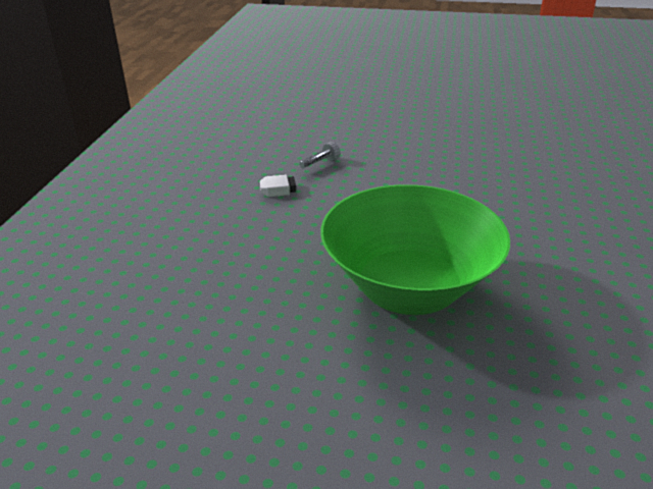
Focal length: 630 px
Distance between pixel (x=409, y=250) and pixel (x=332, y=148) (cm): 17.7 cm
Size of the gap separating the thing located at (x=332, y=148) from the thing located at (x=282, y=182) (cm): 2.2 cm
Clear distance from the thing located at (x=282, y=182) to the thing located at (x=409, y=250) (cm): 10.7 cm
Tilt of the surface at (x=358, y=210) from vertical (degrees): 32 deg
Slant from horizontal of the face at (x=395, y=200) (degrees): 58 deg
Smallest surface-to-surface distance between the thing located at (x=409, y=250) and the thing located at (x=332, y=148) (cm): 13.4 cm
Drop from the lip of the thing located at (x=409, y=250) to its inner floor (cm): 4.5 cm
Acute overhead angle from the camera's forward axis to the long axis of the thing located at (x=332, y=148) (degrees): 46 deg
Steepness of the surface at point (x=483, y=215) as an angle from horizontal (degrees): 57 deg
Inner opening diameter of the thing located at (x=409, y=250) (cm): 13.5 cm
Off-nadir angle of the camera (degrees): 55 deg
